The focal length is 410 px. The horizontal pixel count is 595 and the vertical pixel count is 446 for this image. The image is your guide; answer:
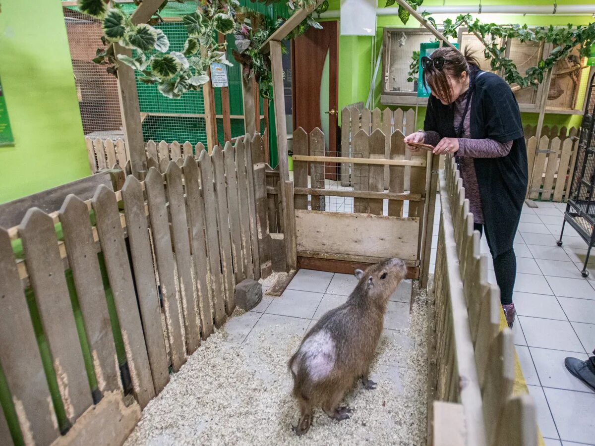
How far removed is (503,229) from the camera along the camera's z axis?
2.24 m

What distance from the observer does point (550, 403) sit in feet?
6.89

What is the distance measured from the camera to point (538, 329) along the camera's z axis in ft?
8.86

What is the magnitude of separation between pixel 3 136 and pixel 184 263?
3.37 feet

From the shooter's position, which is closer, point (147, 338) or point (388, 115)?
point (147, 338)

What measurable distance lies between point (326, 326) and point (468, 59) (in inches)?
64.7

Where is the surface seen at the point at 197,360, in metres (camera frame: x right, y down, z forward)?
(-0.59, 0.81, 2.41)

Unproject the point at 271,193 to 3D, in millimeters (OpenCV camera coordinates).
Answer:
(-213, -246, 3422)

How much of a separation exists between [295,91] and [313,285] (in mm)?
4482

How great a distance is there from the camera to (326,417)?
6.62 ft

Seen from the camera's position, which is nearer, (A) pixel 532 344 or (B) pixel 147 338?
(B) pixel 147 338

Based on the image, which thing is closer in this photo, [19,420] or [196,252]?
[19,420]

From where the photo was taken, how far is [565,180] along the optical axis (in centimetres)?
552

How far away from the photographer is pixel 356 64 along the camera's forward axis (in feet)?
21.3

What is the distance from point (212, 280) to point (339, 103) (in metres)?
4.74

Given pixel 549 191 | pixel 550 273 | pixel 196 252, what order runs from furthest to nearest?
pixel 549 191
pixel 550 273
pixel 196 252

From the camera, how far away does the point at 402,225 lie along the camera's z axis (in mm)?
3156

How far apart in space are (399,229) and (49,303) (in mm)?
2397

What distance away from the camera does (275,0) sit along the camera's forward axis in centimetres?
288

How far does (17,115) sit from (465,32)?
560cm

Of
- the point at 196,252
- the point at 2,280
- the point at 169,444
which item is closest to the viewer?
the point at 2,280

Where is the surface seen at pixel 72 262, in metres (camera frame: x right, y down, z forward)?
(-0.86, 0.15, 1.57)

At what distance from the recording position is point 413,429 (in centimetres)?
193
